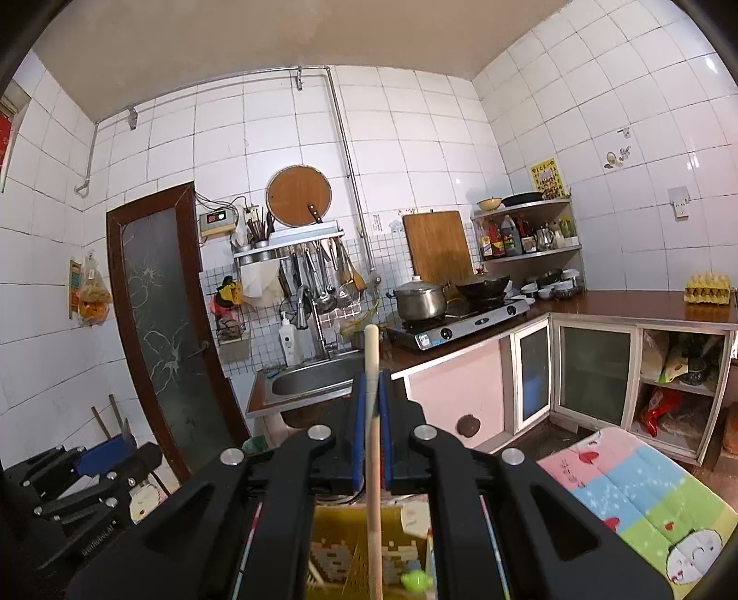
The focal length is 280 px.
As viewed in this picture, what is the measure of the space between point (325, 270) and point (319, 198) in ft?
1.385

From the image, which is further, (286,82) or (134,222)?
(286,82)

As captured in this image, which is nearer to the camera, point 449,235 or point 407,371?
point 407,371

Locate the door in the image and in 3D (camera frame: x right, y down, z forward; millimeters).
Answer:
[156,324], at (-1220, 121, 1287)

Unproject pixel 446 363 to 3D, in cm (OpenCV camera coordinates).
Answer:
(33.8, 26.8, 120.7)

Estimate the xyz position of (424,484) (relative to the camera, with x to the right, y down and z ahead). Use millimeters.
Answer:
(14, 48, 63)

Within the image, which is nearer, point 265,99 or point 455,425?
point 455,425

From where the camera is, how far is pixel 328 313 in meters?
1.511

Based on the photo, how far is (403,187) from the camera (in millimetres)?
1699

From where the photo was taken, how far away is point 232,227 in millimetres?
1355

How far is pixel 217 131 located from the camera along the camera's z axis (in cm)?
132.7

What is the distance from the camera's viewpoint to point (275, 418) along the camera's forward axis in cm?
103.8

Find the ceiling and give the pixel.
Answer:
(276, 41)

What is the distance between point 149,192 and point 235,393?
130.4cm

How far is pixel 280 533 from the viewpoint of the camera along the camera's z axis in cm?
4.0

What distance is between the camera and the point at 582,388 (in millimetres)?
1194

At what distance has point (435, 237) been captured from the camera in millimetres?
1745

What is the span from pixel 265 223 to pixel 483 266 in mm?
1419

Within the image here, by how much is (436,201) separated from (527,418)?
147.0 centimetres
